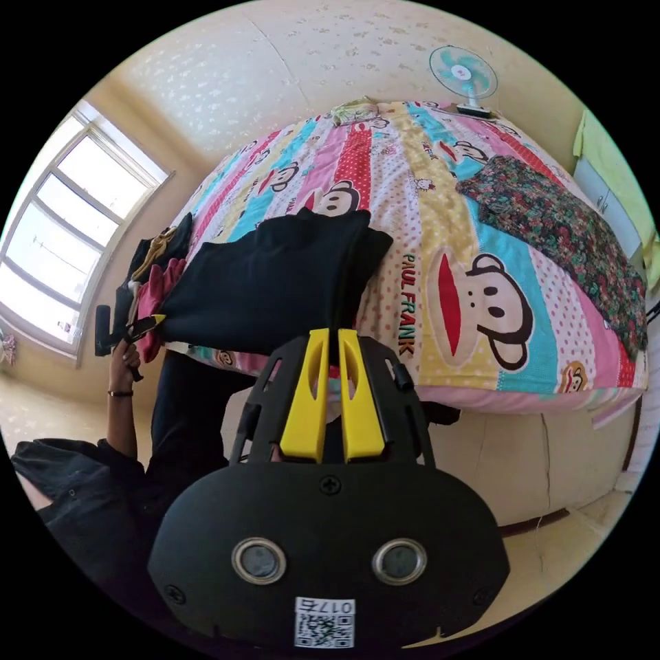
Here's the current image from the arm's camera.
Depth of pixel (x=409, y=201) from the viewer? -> Roughly 34.4 centimetres
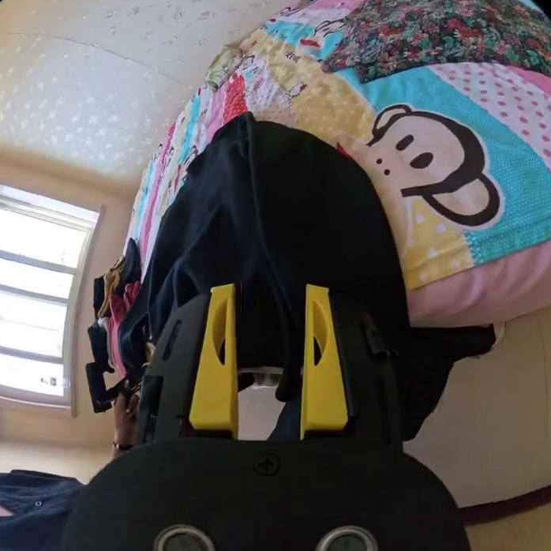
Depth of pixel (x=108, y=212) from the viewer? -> Roughly 180.9 centimetres
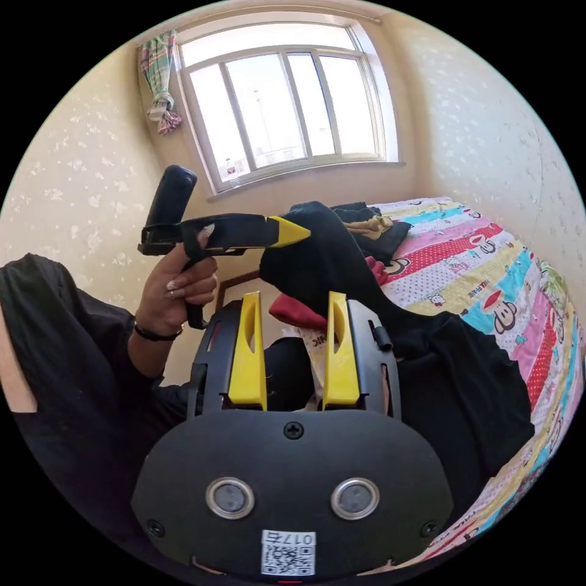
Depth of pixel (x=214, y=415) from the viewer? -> Roughly 4.7 centimetres
